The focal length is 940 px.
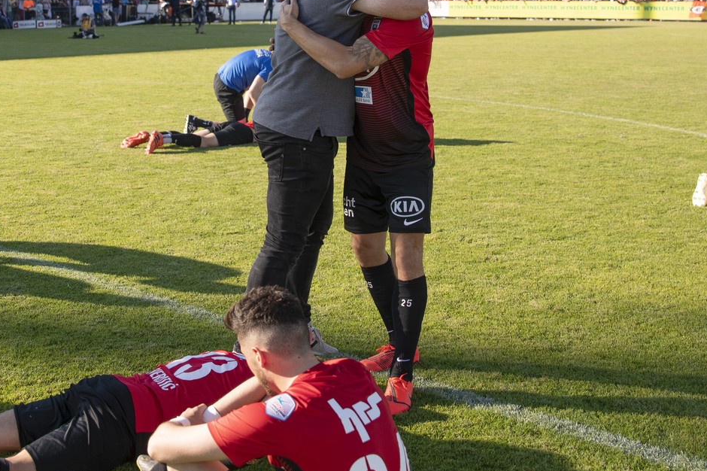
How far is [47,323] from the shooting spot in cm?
526

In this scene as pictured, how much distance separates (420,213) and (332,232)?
308cm

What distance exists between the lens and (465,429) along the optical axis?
4.07 metres

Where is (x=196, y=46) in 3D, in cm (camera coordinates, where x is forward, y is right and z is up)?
(2775, -464, 559)

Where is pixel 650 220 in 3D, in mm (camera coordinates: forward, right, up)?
(7727, 2435, 118)

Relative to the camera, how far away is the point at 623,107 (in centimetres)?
1453

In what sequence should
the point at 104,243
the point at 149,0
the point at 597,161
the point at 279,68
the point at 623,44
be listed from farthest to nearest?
1. the point at 149,0
2. the point at 623,44
3. the point at 597,161
4. the point at 104,243
5. the point at 279,68

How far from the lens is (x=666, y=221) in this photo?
7.71 m

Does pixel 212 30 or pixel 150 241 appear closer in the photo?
pixel 150 241

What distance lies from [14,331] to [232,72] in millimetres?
6159

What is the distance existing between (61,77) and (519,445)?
1702cm

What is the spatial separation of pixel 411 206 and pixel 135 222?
3.85 meters

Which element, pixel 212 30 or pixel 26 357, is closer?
pixel 26 357

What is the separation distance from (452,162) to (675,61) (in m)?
14.3

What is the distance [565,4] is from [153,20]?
71.9 ft

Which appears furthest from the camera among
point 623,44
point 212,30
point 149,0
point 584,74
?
point 149,0

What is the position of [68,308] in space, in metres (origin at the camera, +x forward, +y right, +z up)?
(5.52, -1.70, -0.43)

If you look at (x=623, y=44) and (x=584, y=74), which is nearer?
(x=584, y=74)

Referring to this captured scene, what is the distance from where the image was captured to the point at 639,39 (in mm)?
31378

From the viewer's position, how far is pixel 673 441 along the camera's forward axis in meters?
3.98

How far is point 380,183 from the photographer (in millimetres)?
4327

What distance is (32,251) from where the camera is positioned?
263 inches

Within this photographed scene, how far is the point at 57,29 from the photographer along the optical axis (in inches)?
1523
